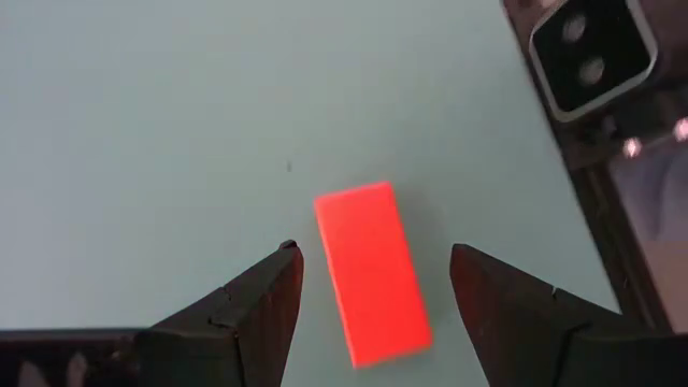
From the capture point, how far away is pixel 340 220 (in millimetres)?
128

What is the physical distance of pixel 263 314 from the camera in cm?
7.0

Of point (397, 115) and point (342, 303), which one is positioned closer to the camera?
point (342, 303)

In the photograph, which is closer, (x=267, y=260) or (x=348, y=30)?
(x=267, y=260)

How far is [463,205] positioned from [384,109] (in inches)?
2.09

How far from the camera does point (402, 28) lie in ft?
0.519

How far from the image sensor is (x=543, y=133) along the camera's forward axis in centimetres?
15.3

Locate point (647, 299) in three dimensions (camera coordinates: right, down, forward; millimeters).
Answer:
(123, 42, 141)

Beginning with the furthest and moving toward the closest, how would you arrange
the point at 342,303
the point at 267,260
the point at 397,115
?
the point at 397,115 → the point at 342,303 → the point at 267,260

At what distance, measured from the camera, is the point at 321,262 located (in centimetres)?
13.7

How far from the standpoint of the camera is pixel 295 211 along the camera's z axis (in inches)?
5.52

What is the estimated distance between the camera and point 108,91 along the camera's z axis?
145 millimetres

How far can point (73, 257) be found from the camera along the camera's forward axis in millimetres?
132

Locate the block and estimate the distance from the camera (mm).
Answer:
(373, 270), 124 mm

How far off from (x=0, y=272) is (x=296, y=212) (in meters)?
0.112

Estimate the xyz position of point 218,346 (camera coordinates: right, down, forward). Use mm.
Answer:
(-19, 22, 52)

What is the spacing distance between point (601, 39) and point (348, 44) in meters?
0.096

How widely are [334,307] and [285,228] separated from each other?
36 millimetres
